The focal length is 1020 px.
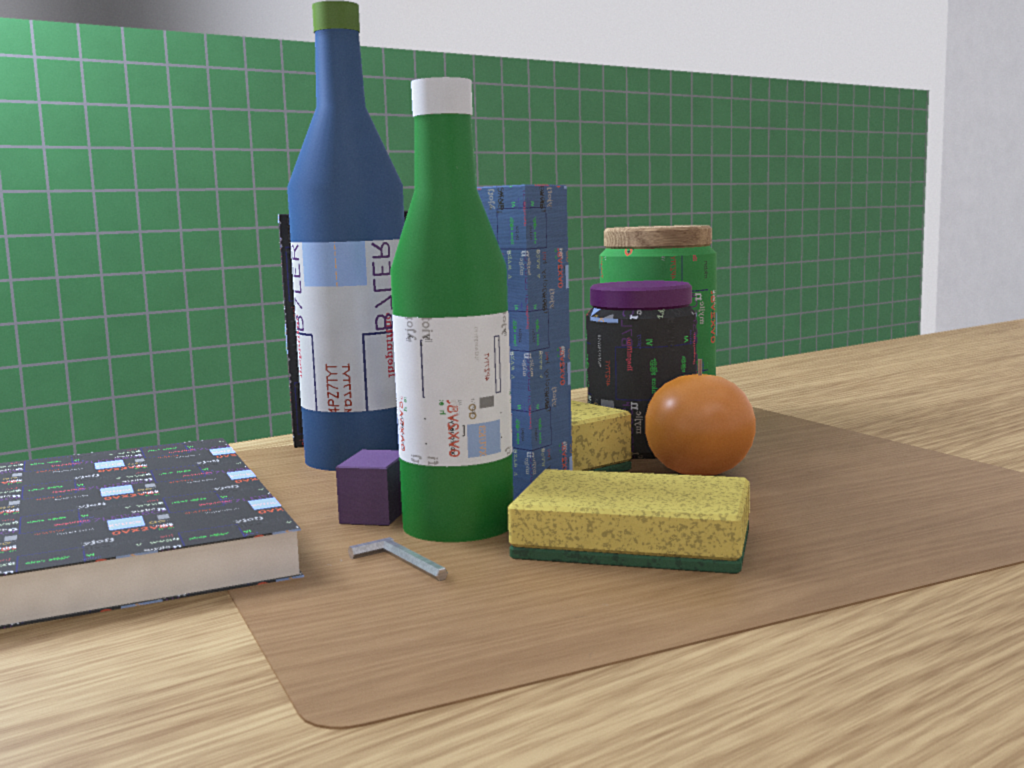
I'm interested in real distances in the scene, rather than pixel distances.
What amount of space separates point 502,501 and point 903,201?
1529mm

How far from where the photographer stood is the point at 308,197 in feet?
2.125

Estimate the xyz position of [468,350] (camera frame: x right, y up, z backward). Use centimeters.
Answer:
(-2.2, 1.7, -50.5)

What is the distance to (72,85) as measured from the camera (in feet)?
3.309

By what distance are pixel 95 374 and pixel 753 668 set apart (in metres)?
0.865

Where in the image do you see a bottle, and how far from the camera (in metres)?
(344, 256), 0.649 metres

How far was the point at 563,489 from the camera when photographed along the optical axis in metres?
0.511

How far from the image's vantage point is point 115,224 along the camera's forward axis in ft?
3.437

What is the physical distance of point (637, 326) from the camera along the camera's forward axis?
26.04 inches

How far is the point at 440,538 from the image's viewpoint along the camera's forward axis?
1.707 ft

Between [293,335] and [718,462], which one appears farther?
[293,335]

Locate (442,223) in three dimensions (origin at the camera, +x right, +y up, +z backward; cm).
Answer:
(-3.4, 7.9, -50.1)

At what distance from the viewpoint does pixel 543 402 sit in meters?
0.575

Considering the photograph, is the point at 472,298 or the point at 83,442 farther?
the point at 83,442

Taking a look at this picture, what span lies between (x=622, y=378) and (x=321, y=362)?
197 mm

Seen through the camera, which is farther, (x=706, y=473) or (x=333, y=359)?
(x=333, y=359)

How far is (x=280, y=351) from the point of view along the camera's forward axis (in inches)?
46.02

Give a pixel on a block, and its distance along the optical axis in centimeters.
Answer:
[369,488], 54.8 centimeters

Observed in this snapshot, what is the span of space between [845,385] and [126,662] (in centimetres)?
72.3
